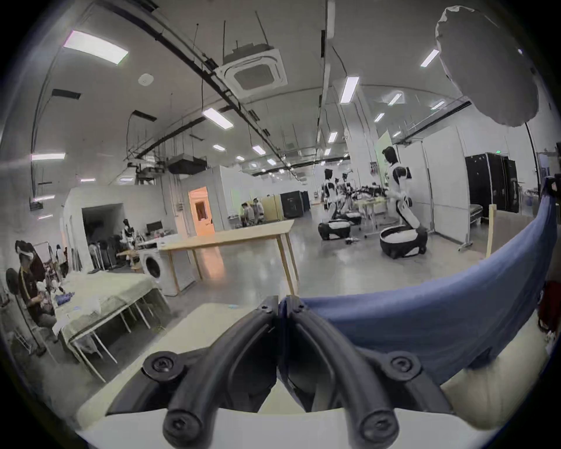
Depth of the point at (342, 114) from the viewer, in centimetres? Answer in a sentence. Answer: The distance between the lens and the point at (342, 114) is 482.7 cm.
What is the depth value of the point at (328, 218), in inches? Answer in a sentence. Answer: The camera sees the point at (328, 218) at a depth of 141.4 in.
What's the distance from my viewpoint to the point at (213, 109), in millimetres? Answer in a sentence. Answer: The z-distance from the camera to the point at (213, 109) is 2992 mm.
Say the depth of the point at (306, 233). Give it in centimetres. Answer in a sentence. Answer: The point at (306, 233) has a depth from the camera of 478.1 cm.
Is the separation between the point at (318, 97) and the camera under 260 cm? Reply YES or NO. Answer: NO
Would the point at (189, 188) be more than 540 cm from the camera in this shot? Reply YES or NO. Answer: YES
